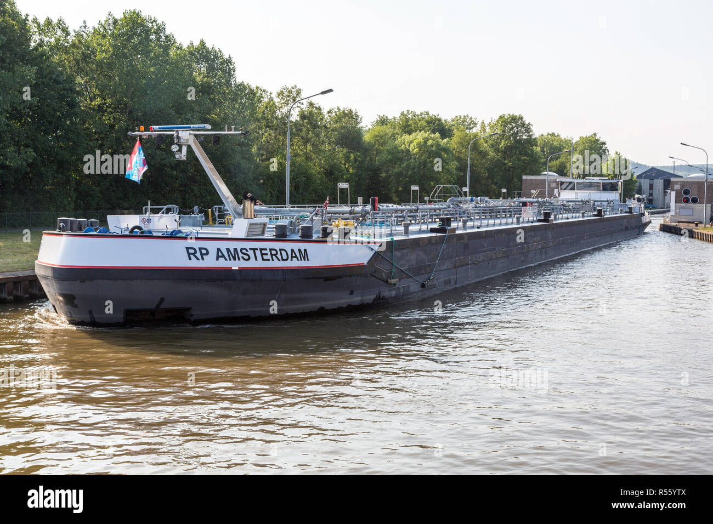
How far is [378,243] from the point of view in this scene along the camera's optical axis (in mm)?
20375

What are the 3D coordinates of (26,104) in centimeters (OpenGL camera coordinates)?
(-1692, 809, -3431)

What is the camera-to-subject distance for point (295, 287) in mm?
18188

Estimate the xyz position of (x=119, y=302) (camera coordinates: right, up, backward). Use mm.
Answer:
(-5749, -993, -16250)

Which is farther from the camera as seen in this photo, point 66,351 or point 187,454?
point 66,351

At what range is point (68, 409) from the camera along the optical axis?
436 inches

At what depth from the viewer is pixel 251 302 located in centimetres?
1753

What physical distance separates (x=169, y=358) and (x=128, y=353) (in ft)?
3.40

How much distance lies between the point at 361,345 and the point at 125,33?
38.7 m

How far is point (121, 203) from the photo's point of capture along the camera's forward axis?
4441 centimetres

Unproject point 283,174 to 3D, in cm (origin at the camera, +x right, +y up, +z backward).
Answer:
(-659, 794, -6069)

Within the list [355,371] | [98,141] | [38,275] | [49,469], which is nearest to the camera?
[49,469]

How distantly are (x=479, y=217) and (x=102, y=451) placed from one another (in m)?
26.3

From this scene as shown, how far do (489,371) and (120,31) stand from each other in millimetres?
41737

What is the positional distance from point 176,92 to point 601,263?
30230mm

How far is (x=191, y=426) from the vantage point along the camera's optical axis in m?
10.4

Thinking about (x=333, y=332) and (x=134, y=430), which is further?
(x=333, y=332)

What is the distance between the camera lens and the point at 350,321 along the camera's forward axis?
18.8m

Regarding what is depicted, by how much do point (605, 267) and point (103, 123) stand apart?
3155 cm

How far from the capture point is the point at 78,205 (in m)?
42.2

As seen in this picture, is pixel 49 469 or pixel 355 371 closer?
pixel 49 469

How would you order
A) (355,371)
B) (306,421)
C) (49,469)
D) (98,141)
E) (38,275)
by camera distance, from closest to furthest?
(49,469), (306,421), (355,371), (38,275), (98,141)
